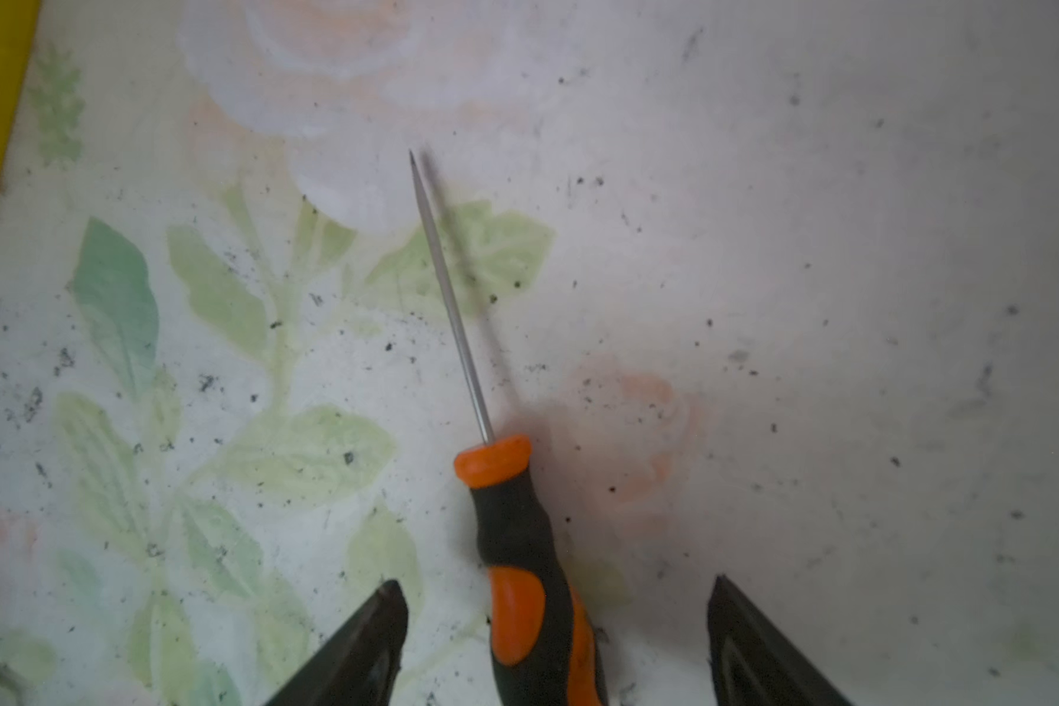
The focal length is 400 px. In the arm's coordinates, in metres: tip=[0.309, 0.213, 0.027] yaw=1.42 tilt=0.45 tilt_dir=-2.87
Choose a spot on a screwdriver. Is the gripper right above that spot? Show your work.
Screwdriver: at (521, 539)
Going straight down, the gripper lands at: (552, 599)
Gap right in the image ~ -0.007 m
Gap up in the image ~ 0.012 m
Image right, in the arm's axes = (cos(yaw), sin(yaw)) = (cos(1.42), sin(1.42)) = (0.150, 0.989)
Image up, in the arm's axes = (-sin(yaw), cos(yaw)) = (-0.989, 0.150)
Move = gap right * image right + gap up * image up = -0.007 * (0.150, 0.989) + 0.012 * (-0.989, 0.150) = (-0.013, -0.005) m
New position = tip + move = (0.309, 0.213) + (-0.013, -0.005) = (0.296, 0.208) m
Length of the move = sqrt((-0.013)**2 + (-0.005)**2) = 0.014 m
Lined up (within 0.02 m)? 0.014 < 0.02, so yes
